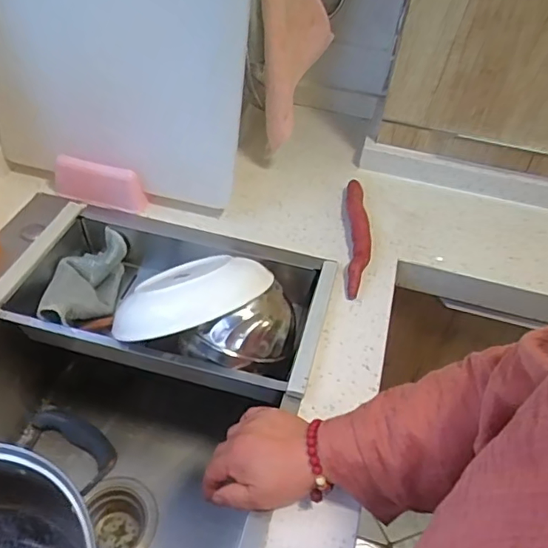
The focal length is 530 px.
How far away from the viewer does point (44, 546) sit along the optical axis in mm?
500

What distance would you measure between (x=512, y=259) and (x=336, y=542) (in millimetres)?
472

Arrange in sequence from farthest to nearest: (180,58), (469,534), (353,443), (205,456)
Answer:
(180,58) → (205,456) → (353,443) → (469,534)

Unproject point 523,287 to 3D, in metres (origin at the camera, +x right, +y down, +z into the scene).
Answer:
(0.332, 0.018, 0.705)

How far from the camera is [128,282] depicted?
74.4 centimetres

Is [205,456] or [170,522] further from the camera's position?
[205,456]

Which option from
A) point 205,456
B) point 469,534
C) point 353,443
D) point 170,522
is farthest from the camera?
point 205,456

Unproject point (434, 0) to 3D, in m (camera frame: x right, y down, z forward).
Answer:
(0.213, -0.363, 0.697)

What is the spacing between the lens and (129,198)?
2.425 feet

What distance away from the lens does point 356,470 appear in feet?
1.435

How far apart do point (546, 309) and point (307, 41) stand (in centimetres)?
53.1

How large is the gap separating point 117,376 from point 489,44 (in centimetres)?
70.0

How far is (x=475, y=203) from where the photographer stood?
2.734 feet

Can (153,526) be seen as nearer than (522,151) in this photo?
Yes

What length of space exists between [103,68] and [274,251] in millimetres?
659

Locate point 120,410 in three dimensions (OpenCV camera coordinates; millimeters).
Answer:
(-227, 201, 786)

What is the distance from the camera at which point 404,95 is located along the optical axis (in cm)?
79.8

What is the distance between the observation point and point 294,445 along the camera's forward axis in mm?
466

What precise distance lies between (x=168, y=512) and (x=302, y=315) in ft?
0.989

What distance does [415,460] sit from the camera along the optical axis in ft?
1.385

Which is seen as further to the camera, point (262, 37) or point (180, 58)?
point (180, 58)

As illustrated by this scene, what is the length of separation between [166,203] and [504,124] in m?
0.507

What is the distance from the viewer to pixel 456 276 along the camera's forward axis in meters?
0.721
